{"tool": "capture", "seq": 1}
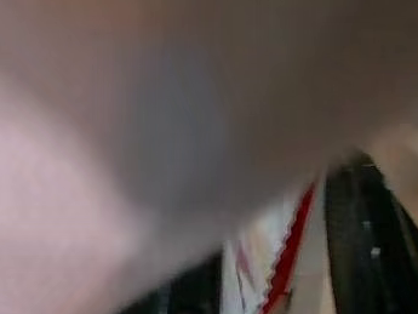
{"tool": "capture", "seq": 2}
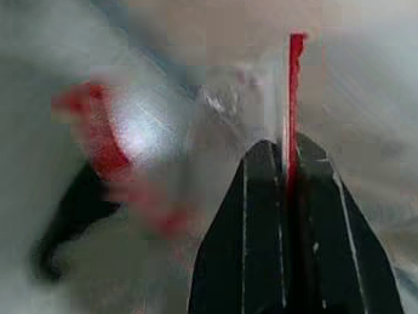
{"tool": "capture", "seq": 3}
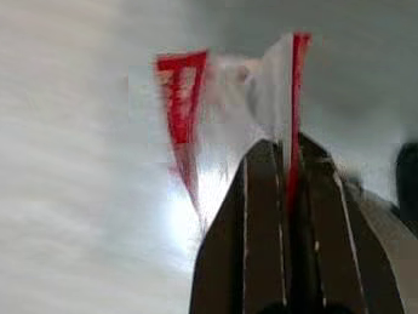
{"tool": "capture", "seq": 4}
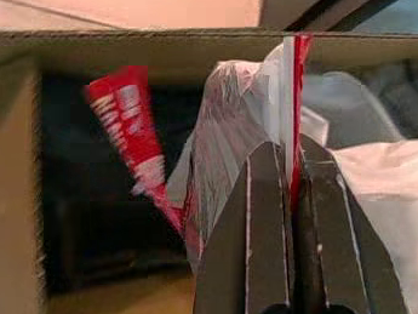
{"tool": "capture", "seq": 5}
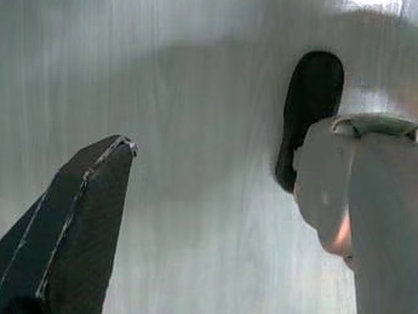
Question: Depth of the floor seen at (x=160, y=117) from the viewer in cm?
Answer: Close to 64.1 cm.

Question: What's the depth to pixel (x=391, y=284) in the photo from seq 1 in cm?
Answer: Looks like 7.3 cm.

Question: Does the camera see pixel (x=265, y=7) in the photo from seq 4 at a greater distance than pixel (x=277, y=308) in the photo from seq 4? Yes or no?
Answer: Yes.

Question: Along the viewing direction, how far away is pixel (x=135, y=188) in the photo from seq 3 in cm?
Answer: The camera is 64.7 cm from pixel (x=135, y=188) in the photo from seq 3.

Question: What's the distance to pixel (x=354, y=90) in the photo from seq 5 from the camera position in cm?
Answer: Around 62.2 cm.

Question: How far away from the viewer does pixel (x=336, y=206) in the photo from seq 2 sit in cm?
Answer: Around 7.6 cm.

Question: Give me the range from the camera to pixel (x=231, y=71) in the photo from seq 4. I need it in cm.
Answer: Roughly 13.7 cm.

